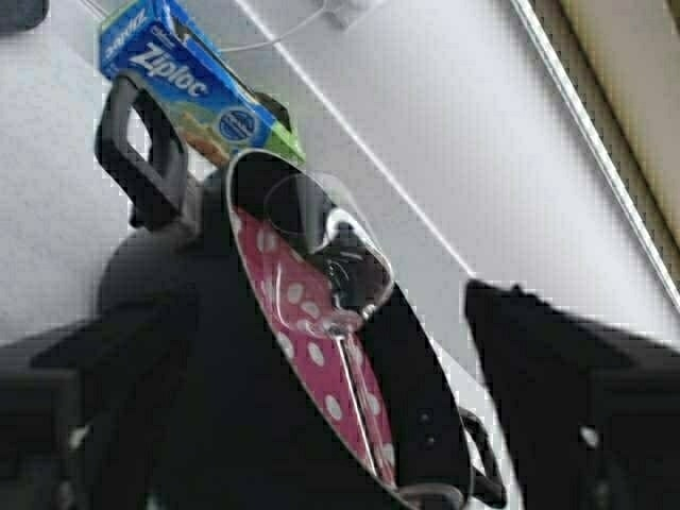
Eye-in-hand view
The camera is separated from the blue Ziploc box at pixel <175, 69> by 54.7 cm.
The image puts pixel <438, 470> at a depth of 44.8 cm.
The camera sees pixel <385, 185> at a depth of 75.2 cm.
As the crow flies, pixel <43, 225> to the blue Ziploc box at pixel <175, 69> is 23.1 cm.
